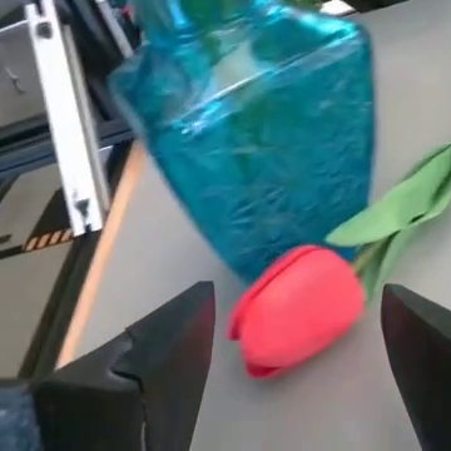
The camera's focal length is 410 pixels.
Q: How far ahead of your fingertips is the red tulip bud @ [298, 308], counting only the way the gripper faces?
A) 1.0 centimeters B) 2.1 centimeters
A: A
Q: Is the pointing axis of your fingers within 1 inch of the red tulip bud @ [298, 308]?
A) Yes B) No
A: A
